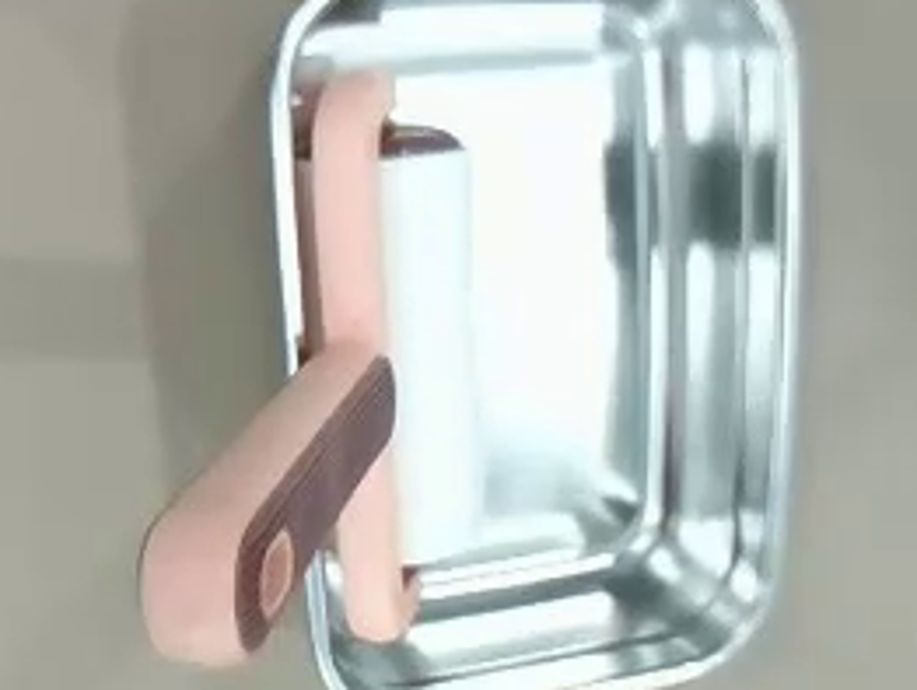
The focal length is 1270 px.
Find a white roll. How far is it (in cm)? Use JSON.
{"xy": [425, 183], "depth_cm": 28.4}
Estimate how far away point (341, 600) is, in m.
0.31
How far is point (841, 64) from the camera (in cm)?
34.4
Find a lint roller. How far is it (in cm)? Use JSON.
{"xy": [306, 481], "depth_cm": 21.0}
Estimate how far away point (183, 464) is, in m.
0.34
